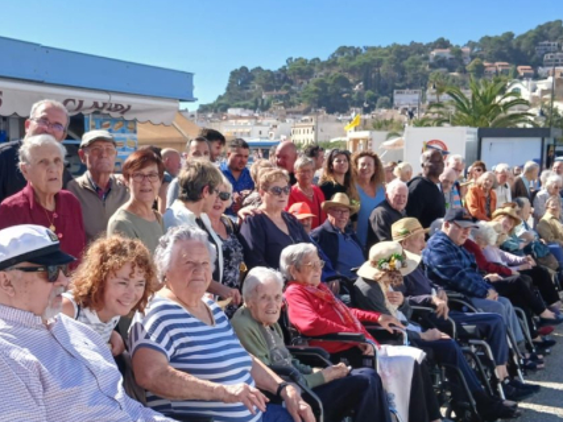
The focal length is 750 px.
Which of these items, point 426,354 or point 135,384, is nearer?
point 135,384

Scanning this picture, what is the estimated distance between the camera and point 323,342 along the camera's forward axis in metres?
4.25

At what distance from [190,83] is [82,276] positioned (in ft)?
32.4

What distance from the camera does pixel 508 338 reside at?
5.70m

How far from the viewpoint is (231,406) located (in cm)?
310

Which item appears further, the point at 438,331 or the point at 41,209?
the point at 438,331

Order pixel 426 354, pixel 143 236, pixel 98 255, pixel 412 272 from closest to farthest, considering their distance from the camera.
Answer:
pixel 98 255 < pixel 143 236 < pixel 426 354 < pixel 412 272

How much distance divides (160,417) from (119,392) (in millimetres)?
251

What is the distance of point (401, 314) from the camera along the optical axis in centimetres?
510

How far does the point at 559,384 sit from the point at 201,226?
3.27m

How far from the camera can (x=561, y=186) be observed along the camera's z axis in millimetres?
9483

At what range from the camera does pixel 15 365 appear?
2.16 metres

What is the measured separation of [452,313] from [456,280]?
1.17ft

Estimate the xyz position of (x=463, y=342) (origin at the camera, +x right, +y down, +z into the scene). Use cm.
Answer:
(125, 91, 531)

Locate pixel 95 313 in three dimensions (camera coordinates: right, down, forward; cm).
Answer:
(-72, 40, 284)

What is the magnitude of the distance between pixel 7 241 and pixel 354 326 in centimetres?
263

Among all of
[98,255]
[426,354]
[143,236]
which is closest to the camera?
[98,255]

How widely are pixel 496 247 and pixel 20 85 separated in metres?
5.11

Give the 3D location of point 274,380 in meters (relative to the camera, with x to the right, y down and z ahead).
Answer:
(-0.03, 0.78, 3.46)

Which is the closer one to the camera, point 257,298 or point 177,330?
point 177,330

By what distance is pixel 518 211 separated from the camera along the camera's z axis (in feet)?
27.0

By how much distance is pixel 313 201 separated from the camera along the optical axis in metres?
6.24

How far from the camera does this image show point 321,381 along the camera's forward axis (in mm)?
3788
